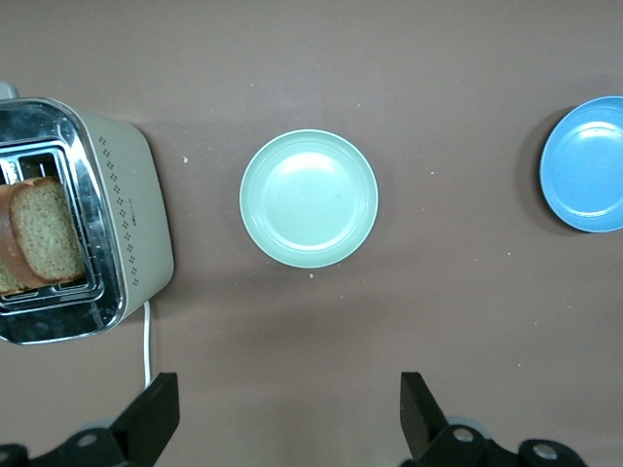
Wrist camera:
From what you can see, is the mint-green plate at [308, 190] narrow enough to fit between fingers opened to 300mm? Yes.
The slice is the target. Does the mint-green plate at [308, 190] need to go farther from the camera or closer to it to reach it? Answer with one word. closer
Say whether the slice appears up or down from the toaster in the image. down
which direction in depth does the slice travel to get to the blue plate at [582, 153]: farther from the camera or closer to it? farther
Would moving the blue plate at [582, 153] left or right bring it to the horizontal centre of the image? left
